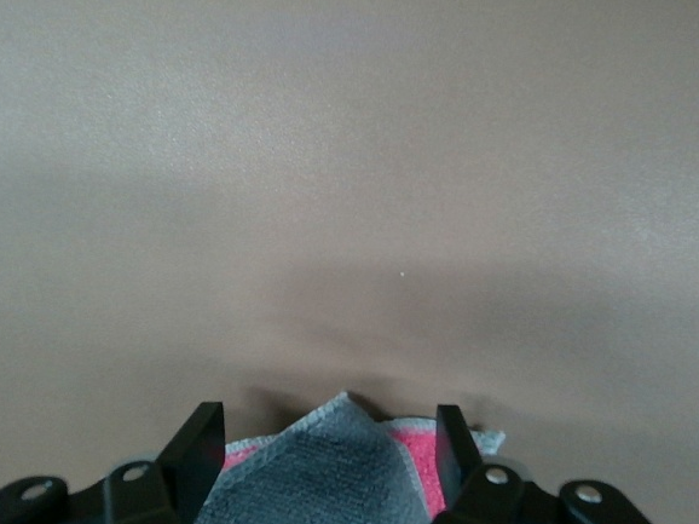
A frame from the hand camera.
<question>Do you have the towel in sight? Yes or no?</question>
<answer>yes</answer>
